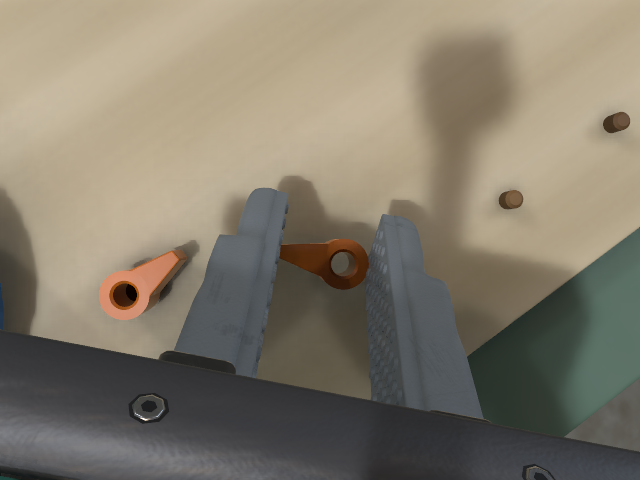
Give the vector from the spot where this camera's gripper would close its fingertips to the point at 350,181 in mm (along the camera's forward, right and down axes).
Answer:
(24, 8, -17)

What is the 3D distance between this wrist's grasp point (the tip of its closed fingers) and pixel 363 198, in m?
0.03

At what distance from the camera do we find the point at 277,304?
186mm

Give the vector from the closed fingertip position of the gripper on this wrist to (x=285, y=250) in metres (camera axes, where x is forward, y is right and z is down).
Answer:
(-0.004, -0.012, 0.005)

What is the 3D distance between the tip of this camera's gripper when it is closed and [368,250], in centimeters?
2.8

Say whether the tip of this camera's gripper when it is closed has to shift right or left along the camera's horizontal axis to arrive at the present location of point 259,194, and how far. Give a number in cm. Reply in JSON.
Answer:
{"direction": "left", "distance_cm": 1.8}

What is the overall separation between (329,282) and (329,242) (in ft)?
0.04

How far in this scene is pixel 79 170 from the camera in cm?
18.2

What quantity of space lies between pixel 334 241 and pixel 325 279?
11 mm

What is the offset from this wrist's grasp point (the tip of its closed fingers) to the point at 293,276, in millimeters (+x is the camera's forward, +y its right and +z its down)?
(22, -11, 14)

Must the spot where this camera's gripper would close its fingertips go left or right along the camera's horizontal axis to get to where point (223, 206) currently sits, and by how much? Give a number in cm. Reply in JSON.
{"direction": "left", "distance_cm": 3.4}

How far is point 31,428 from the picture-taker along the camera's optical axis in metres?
0.06

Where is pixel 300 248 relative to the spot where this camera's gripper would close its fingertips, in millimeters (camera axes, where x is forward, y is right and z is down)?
(-4, -8, 5)

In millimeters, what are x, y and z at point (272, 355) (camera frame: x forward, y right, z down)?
(186, -15, 38)

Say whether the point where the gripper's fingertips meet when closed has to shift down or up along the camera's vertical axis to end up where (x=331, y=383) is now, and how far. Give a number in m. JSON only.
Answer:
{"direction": "down", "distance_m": 0.049}

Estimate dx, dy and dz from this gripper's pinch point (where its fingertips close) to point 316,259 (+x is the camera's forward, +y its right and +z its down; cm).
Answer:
(-0.4, -0.3, 0.8)

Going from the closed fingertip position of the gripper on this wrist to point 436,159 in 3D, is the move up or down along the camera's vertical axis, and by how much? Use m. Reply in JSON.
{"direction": "up", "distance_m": 0.025}

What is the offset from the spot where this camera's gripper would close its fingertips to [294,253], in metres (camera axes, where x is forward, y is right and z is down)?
(-0.004, -0.010, 0.006)

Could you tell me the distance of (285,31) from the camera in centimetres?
18.7

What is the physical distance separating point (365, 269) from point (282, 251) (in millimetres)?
24
